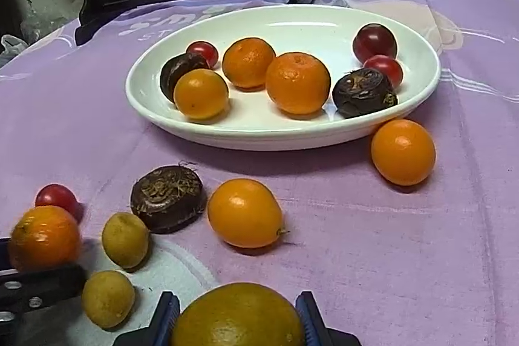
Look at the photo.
Input: Does the small yellow fruit at pixel <123, 233> come before or after the image centre in a left-to-right scan?
Output: before
Input: Someone meant to say 'the right one' of the small yellow fruit at pixel <123, 233> and the large orange at pixel <247, 62>, as the camera sees them, but said 'the left one' by mistake. Which did they intend, the small yellow fruit at pixel <123, 233> or the large orange at pixel <247, 62>?
Output: the large orange
Input: Trimming the picture strip by strip from its bottom, does the large orange at pixel <247, 62> survive longer than the small yellow fruit at pixel <123, 233>?
Output: yes
Input: Suppose you list the objects from nearest to farthest relative to the camera. Is the small yellow fruit at pixel <123, 233> listed earlier than the large orange at pixel <247, 62>?
Output: yes
Input: Which way does the orange fruit at pixel <402, 146> slide in the picture if it's pulled toward the large orange at pixel <247, 62>, left or right?
Output: left
Input: Someone says the large orange at pixel <247, 62> is nearer to the camera than the small yellow fruit at pixel <123, 233>. Are they right?
Output: no
